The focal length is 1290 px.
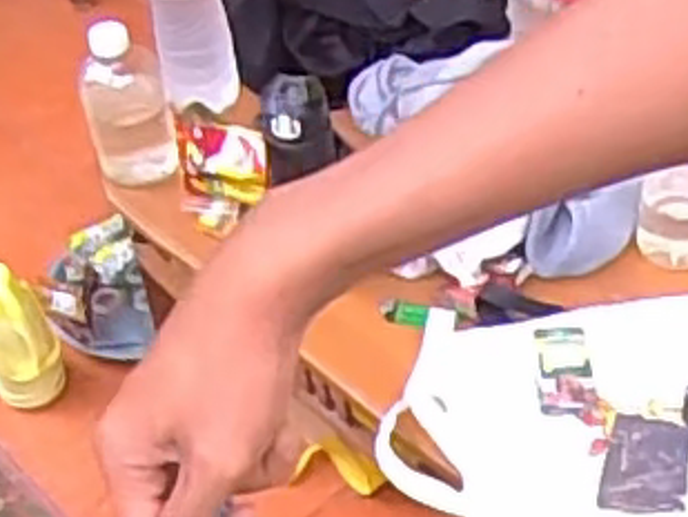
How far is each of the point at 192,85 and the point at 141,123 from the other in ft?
0.364

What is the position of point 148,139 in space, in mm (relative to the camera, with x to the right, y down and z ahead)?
(-239, -145, 1596)

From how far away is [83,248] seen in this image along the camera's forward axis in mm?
2151

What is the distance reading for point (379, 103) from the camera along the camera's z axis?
1.567 metres

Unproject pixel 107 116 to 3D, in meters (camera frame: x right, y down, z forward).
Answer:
(-0.280, -0.167, 1.558)

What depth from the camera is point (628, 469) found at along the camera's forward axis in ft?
4.027

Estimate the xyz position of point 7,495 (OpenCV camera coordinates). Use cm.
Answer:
(-50.7, 35.8, 195.0)

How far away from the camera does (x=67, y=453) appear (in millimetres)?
1977

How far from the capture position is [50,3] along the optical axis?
8.849 feet

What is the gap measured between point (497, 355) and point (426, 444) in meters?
0.123

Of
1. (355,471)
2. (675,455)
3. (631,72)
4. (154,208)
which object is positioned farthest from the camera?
(355,471)

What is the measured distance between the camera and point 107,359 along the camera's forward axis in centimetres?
204.0

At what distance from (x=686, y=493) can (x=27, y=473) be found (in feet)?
3.707

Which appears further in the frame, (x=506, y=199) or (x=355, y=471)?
(x=355, y=471)

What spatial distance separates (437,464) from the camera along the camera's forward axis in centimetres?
124.3

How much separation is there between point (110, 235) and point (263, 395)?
66.49 inches

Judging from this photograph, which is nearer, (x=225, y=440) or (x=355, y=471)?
(x=225, y=440)

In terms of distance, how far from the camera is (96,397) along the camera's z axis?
2.025m

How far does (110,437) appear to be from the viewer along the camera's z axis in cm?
49.2

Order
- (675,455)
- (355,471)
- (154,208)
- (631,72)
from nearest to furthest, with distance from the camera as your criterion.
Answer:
(631,72)
(675,455)
(154,208)
(355,471)

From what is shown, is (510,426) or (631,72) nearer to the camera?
(631,72)

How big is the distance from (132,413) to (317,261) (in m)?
0.093

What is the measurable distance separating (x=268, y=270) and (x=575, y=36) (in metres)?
0.137
